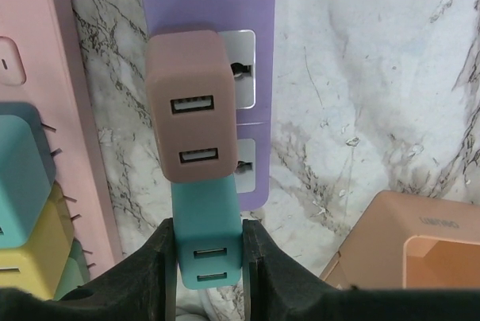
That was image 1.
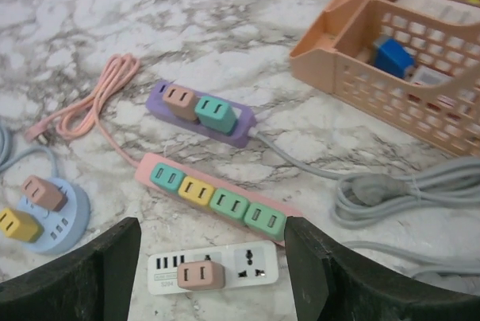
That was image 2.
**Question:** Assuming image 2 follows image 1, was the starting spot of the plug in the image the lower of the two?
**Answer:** no

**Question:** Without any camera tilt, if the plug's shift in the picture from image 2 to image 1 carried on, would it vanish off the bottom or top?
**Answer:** top

